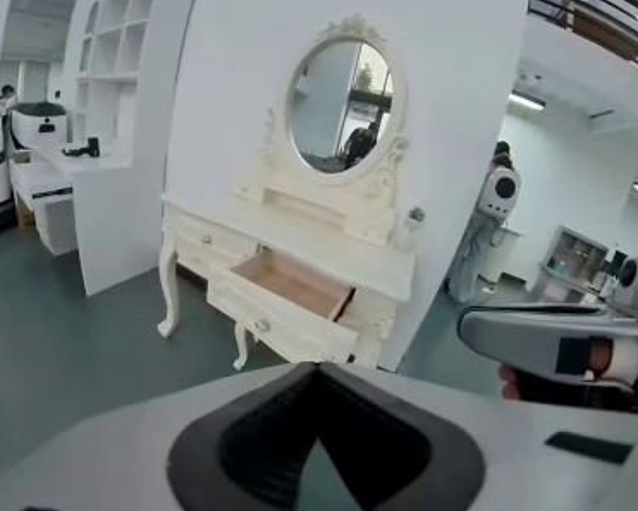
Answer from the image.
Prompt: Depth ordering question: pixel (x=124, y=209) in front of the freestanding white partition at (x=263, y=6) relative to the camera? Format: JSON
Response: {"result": false}

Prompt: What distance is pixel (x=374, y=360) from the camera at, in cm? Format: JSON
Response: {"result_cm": 78.1}

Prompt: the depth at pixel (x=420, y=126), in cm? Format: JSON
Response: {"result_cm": 88.2}

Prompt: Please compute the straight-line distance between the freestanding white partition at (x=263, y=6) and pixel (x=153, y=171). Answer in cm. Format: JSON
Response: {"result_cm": 111.1}

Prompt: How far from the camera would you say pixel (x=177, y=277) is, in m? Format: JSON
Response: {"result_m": 1.638}

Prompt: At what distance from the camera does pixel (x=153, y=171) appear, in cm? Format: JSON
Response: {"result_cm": 137.0}

